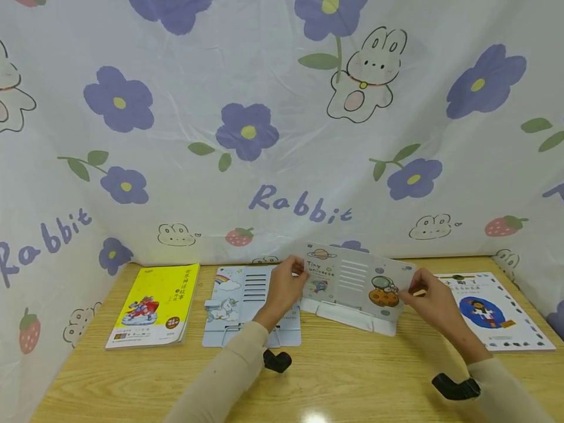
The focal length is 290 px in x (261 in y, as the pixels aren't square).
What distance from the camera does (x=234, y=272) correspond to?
74.6 cm

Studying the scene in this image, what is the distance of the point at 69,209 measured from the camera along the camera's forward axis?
59.2 centimetres

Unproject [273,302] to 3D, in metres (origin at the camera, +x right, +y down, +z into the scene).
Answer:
(-0.017, 0.185, 0.531)

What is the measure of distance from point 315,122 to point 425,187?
0.288 metres

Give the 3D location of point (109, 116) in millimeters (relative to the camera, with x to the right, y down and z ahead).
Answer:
(-311, -191, 505)

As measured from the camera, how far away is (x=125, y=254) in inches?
30.06

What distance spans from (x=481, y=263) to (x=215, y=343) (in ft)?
2.261

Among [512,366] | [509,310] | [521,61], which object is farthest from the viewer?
[509,310]

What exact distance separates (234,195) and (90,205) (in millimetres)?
345

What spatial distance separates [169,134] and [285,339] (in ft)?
1.671

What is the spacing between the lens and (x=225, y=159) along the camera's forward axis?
55.6 cm

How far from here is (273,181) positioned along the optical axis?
1.973 feet

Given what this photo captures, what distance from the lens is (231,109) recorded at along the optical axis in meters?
0.495

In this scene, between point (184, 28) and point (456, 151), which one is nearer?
point (184, 28)

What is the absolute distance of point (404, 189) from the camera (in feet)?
2.046

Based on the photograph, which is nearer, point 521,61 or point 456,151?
point 521,61

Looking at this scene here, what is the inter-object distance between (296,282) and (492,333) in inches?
15.88

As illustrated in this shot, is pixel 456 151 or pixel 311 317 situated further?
pixel 311 317

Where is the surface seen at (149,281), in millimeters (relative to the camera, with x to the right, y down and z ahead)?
(-346, 203, 735)

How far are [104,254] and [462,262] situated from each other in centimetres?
92.1

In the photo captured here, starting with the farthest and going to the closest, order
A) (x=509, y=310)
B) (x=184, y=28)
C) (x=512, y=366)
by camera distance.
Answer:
(x=509, y=310) → (x=512, y=366) → (x=184, y=28)

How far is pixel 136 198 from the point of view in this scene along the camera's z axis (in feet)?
2.063

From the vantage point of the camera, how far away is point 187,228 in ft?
2.240
